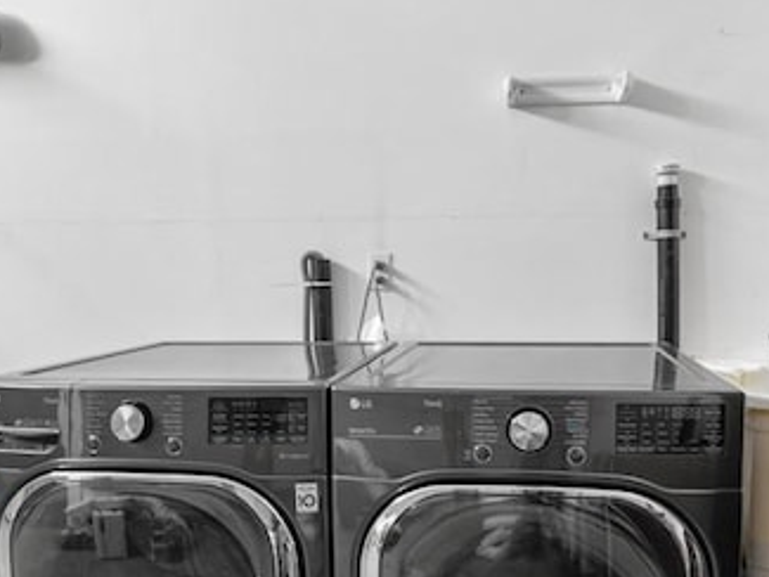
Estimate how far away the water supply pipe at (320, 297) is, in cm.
169.1
